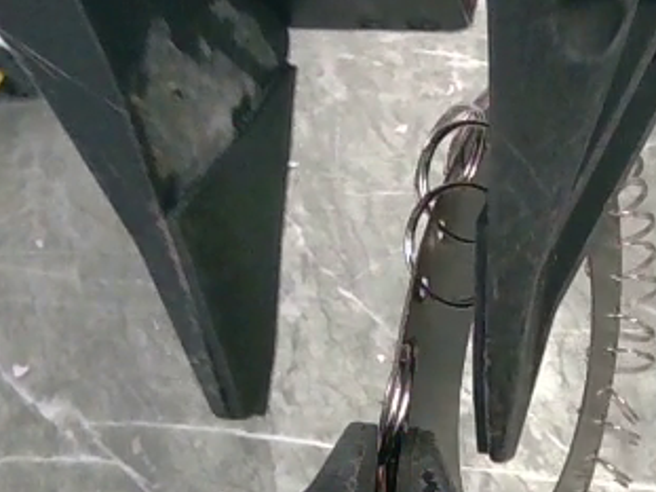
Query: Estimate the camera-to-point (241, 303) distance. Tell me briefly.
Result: Maybe 14.4cm.
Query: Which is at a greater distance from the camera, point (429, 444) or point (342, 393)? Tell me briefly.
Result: The more distant is point (342, 393).
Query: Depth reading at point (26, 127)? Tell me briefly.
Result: Around 54.5cm.
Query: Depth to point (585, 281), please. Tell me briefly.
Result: 40.7cm, roughly.
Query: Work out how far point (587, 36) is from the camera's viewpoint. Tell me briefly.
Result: Looks like 9.3cm.
